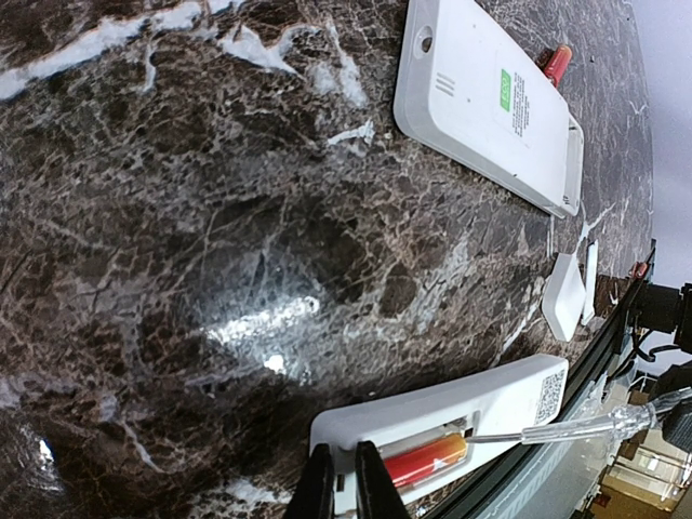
**which is deeper the point at (495, 224) or the point at (270, 469)**
the point at (495, 224)

**Distance of the point at (388, 279) from the lens?**
11.4 centimeters, roughly.

**What's the depth of the point at (305, 221) in this frame?**
I'd say 9.4 centimeters.

**Estimate the distance from the camera to the point at (57, 305).**
6.2 centimeters, roughly.

**Camera distance of the point at (338, 421)?**
The camera is 9.9 centimeters from the point at (338, 421).

**The point at (76, 487) — depth?**
Looks like 6.6 centimeters.

